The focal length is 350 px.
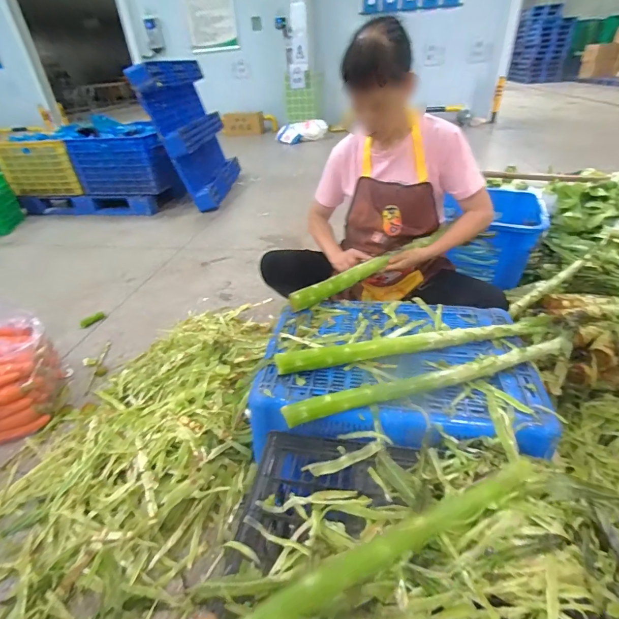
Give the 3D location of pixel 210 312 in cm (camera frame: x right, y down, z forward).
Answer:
(-43.9, 1.2, 156.2)

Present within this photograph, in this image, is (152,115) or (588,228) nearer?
(588,228)

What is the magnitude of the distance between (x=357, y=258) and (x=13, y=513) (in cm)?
112.4

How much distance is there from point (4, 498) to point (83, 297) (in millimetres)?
910

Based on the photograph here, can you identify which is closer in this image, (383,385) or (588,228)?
(383,385)

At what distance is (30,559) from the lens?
79.5 centimetres

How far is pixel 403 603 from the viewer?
0.460 m

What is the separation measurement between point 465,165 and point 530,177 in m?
1.461

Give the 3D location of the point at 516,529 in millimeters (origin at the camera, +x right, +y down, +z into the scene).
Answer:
(301, 321, 515)

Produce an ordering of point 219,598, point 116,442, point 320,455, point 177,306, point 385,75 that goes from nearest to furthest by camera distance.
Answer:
point 219,598, point 320,455, point 385,75, point 116,442, point 177,306

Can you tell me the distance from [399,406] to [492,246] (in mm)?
1072

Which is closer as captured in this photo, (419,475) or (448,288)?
(419,475)

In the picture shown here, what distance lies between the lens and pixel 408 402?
2.256ft

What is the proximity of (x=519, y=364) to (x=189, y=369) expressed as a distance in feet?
2.887

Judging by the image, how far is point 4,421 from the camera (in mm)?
1034

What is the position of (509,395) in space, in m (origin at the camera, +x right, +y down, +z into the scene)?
(0.389, 0.166, 0.687)

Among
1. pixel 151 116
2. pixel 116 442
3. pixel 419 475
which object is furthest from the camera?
pixel 151 116

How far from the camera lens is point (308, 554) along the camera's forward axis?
0.500 m

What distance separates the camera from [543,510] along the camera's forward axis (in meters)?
0.534

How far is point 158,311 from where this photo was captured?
154.2 centimetres

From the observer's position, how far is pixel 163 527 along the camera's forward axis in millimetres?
828

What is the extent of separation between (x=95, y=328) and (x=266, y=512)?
1.285m

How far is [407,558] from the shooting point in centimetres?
48.6
